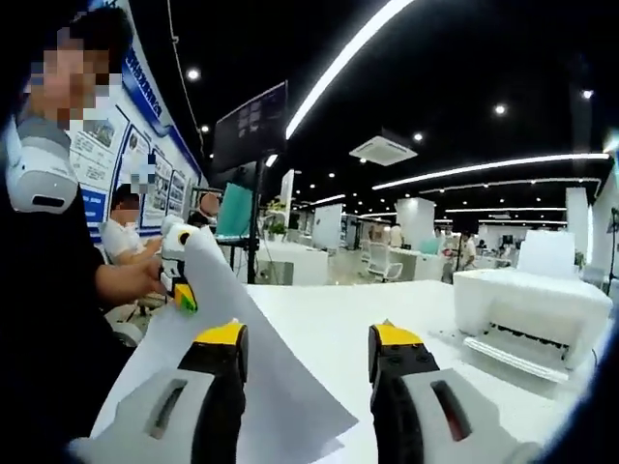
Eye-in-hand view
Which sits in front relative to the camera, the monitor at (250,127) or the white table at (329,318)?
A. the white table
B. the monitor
A.

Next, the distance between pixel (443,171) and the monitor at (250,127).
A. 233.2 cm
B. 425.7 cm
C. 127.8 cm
B.

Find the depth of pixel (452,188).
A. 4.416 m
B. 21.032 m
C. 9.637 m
A.

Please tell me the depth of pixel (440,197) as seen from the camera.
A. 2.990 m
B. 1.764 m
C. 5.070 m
C.

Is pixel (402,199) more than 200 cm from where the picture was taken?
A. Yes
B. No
A.

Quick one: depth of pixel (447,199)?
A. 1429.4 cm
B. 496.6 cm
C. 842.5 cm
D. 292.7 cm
B.

